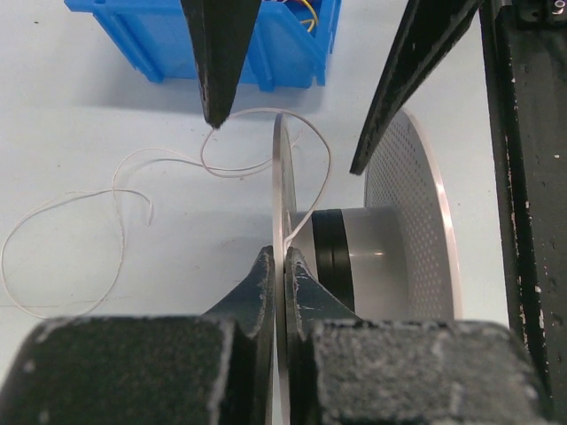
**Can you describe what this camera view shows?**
Dark gripper fingers reach in from the top and bottom of the view around a pale spool-like object with two flat round flanges. A thin whitish cord loops across a light work surface beside it. A blue plastic container sits at the top, and a dark perforated strip runs down the right side.

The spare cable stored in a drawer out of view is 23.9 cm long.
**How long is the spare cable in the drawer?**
23.9 cm

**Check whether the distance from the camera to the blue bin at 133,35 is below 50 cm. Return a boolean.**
True

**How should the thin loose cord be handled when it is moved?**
Gently, without snagging or tangling it.

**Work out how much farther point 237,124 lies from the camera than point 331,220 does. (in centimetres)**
18.1 cm

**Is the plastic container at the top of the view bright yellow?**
No, the plastic container at the top is blue.

